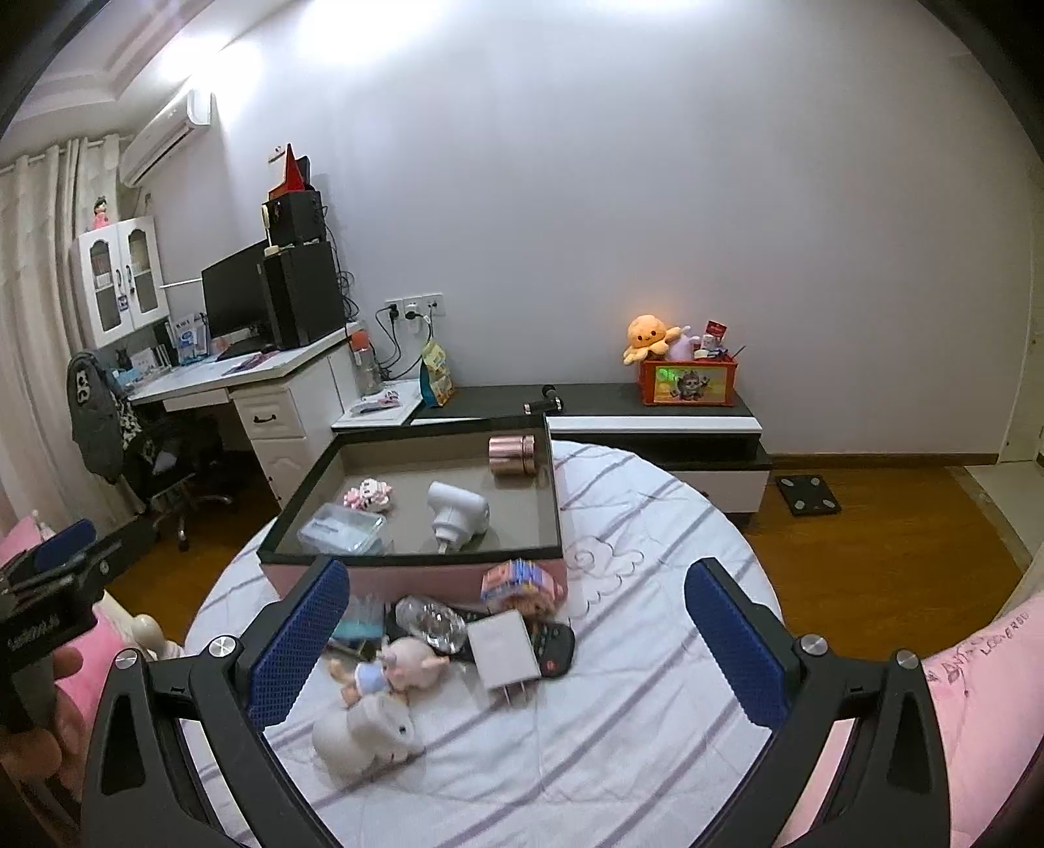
### At a constant speed, which of the white charger or the white hair-dryer-shaped gadget would the camera reach sooner if heading straight for it?
the white charger

### Suppose the remote gets towed away from the white plush animal. Which side of the remote is at the back, left or right?
left

